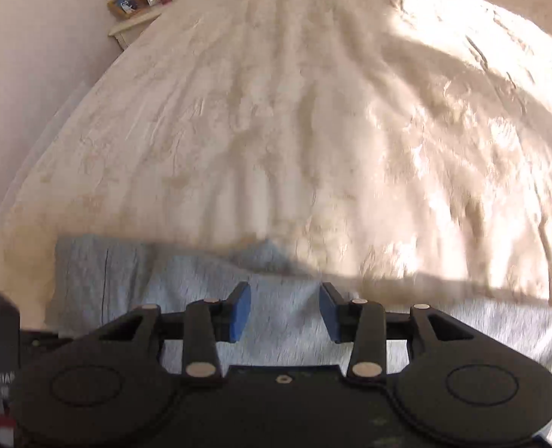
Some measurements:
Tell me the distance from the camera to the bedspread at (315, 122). 31.9 cm.
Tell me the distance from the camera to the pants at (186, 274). 25.8 cm.
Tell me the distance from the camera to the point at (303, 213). 26.3 cm.
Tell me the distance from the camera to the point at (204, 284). 25.2 cm.
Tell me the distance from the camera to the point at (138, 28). 121.3 cm.
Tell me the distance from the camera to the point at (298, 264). 24.6 cm.
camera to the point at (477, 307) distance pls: 19.6 cm.
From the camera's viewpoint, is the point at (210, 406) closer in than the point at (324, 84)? Yes.
